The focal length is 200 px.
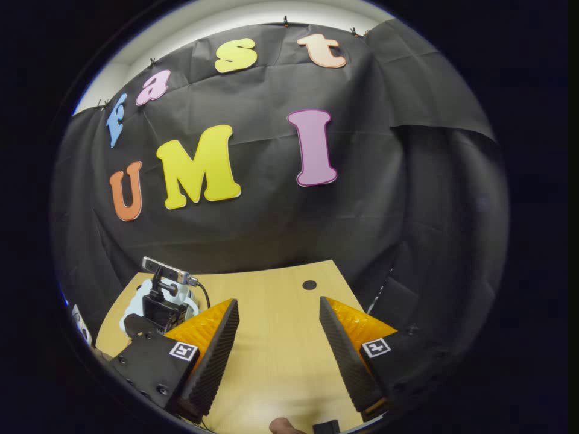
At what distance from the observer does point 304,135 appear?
0.64 metres

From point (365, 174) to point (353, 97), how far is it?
0.38 m

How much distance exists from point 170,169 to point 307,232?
64.9 centimetres

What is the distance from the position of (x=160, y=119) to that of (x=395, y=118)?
3.417ft

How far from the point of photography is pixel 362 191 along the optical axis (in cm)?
73.4

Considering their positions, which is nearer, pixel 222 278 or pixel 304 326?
pixel 304 326

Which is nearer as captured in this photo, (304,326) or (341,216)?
(304,326)

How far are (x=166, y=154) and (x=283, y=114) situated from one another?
0.51 meters

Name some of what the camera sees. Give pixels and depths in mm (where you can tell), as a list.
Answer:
- bare table (278,361): 349 mm
- suitcase (133,309)

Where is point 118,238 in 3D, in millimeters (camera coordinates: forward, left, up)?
(773, 998, -137)

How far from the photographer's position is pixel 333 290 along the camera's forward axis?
2.040 ft

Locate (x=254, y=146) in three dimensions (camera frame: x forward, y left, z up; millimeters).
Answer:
(648, 126, 293)

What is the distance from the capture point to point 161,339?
0.07 m

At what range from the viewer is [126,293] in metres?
0.59

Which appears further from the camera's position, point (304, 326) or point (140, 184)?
point (140, 184)

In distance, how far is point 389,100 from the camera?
629 mm

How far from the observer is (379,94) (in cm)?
62.2

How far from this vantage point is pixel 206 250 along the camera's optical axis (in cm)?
76.9
